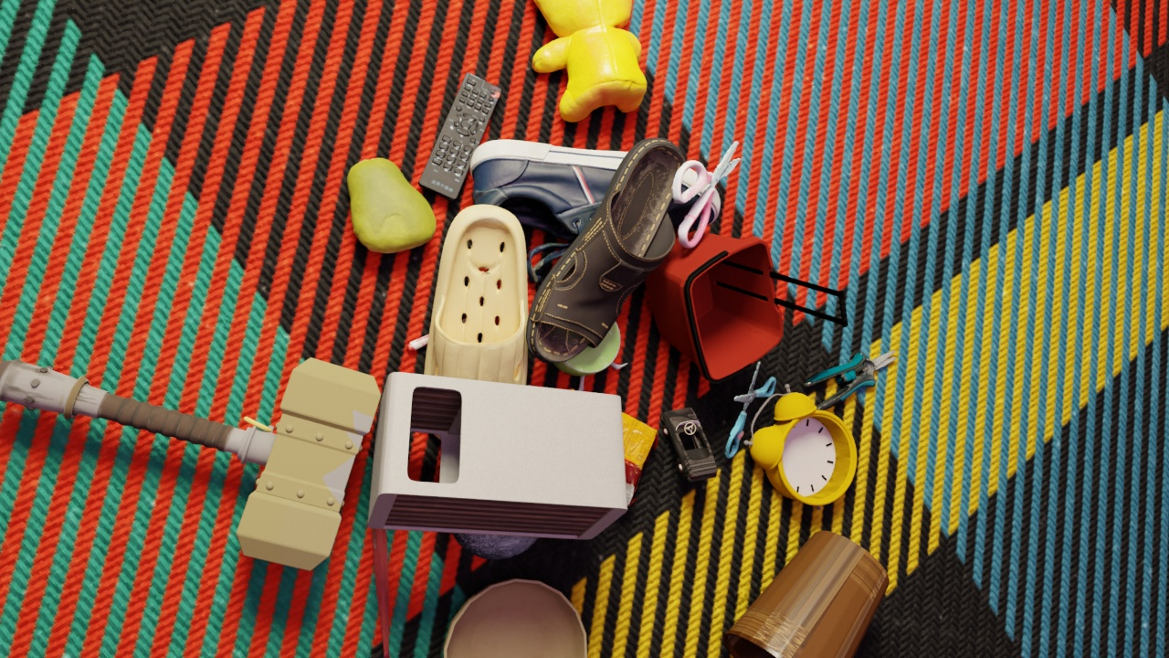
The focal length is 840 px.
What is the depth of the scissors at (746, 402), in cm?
99.6
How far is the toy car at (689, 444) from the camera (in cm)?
97.0
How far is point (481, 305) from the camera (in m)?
0.84
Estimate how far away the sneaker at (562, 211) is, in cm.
95.0
